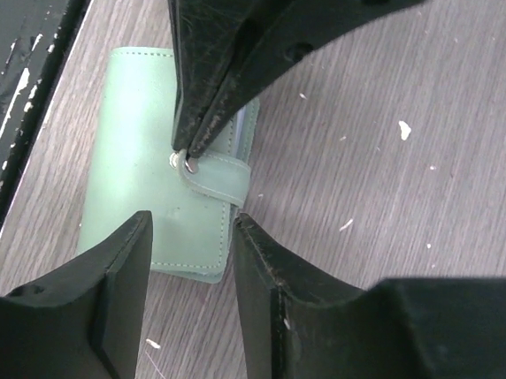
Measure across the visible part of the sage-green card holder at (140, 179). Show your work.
Actual span ≈ 7.9 cm
Edges: (93, 148), (249, 177)
Apparent span = √((249 - 93)² + (177 - 148)²) = 159 px
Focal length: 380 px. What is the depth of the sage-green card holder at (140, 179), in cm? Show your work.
Depth = focal length · actual span / apparent span = 380 · 7.9 / 159 = 18.9 cm
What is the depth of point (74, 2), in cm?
20.7
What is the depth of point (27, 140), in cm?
20.5
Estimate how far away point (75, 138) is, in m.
0.205
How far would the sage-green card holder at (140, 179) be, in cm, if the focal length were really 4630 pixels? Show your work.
Depth = focal length · actual span / apparent span = 4630 · 7.9 / 159 = 230.0 cm
